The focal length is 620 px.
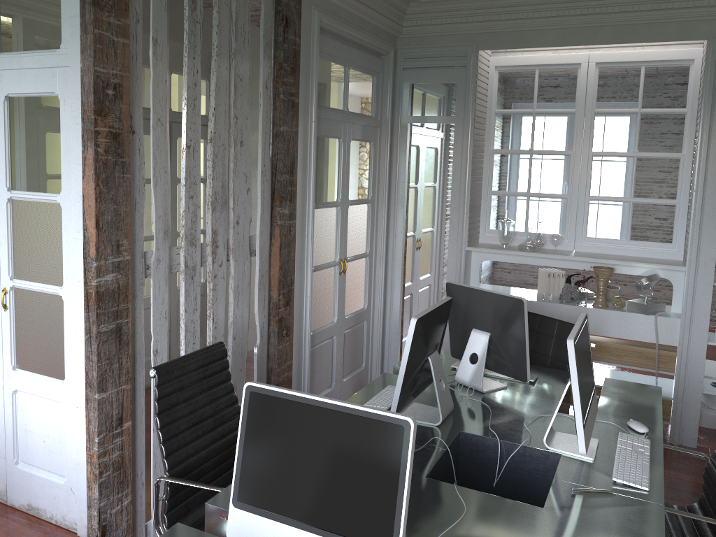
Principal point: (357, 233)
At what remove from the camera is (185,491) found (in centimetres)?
235

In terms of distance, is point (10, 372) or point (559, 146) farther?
point (559, 146)

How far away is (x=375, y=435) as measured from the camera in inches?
58.4

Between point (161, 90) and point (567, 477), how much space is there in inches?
87.1

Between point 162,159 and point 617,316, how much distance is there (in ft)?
10.5

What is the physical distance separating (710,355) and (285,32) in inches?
214

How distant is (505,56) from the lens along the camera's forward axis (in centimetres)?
477

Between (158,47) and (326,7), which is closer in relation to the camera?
(158,47)

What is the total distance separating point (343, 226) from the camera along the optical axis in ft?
14.2

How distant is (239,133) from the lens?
317 cm

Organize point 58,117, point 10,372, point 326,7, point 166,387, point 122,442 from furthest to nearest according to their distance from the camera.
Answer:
point 326,7 → point 10,372 → point 58,117 → point 122,442 → point 166,387

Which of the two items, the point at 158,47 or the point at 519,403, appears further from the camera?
the point at 519,403

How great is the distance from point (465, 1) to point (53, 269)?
3.22 meters

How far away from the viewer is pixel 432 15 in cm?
455

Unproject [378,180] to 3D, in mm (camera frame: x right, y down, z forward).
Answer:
(159, -411, 4785)

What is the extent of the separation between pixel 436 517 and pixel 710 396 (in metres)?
3.74

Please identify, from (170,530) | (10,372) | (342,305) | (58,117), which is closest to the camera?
(170,530)

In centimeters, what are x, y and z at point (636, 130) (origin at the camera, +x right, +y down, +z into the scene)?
(200, -74, 445)

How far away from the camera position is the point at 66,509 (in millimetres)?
2976

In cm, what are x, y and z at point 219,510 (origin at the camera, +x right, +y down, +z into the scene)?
(-43, 86, 191)

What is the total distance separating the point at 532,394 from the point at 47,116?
2.61m

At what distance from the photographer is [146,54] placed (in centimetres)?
456

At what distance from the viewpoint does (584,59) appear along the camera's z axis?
4.53 m
